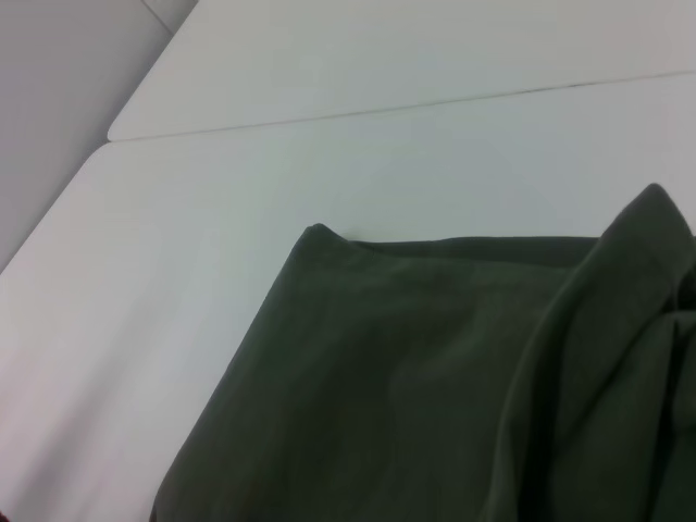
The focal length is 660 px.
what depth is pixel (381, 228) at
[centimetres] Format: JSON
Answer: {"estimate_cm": 40.4}
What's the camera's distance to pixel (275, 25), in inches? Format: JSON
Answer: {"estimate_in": 27.2}
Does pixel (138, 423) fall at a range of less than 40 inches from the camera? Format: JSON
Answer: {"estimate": true}
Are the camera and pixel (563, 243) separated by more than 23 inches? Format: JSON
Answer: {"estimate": false}
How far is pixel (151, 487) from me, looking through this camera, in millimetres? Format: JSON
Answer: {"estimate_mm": 386}
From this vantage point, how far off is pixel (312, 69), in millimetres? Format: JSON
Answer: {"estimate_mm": 585}
